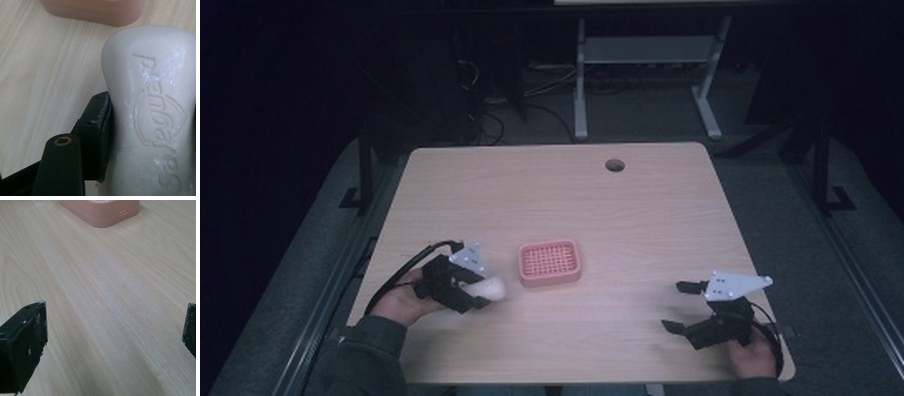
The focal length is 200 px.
**At what distance from the camera does the spot at pixel (x=144, y=35) appear?**
approx. 8.0 cm

**Please report the distance between the lens and the white soap bar at (x=153, y=104).**
approx. 7.2 cm

**In this picture, how far from the camera is the spot at pixel (x=127, y=147)?**
approx. 7.2 cm

**For the log: distance between the spot at pixel (x=144, y=35) and the spot at pixel (x=18, y=169)?**
approx. 13.2 cm

